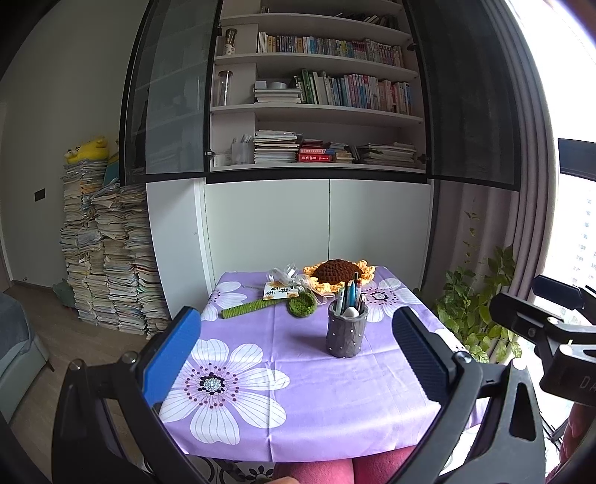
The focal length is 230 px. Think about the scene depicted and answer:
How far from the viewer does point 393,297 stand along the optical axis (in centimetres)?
60.2

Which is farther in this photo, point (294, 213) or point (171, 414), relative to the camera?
point (294, 213)

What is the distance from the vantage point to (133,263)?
956mm

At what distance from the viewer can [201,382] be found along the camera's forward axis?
1.047ft

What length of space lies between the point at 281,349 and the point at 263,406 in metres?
0.14

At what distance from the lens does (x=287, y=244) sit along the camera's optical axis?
0.97m

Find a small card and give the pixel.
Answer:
(280, 291)

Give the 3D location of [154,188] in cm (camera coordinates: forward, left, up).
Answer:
(78.3, 59.6, 22.5)

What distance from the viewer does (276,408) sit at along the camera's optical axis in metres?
0.28

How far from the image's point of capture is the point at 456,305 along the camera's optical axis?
678 mm

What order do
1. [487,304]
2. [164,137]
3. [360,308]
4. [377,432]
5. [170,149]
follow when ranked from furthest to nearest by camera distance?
[487,304]
[170,149]
[164,137]
[360,308]
[377,432]

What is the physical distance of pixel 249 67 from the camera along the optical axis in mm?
805

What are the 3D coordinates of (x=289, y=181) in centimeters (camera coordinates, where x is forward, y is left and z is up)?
(90.2, 4.0, 25.0)

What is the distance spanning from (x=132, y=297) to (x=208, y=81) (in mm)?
1166

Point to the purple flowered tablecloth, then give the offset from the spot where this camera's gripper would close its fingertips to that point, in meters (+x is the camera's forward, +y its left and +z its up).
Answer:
[298,372], offset (0.230, 0.001, -0.196)

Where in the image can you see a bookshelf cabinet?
[317,112]

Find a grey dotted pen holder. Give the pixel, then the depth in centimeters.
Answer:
(345, 334), 37.5 centimeters

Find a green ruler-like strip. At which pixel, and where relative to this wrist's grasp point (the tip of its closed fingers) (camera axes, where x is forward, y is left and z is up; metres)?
[248,308], offset (0.410, 0.127, -0.127)

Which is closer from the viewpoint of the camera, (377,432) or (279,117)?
(377,432)

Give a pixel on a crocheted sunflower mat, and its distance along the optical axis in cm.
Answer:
(339, 274), 59.8 cm

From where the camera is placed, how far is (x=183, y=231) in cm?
84.9

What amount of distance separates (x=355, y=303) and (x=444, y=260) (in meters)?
0.87

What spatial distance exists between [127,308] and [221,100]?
122.2 centimetres
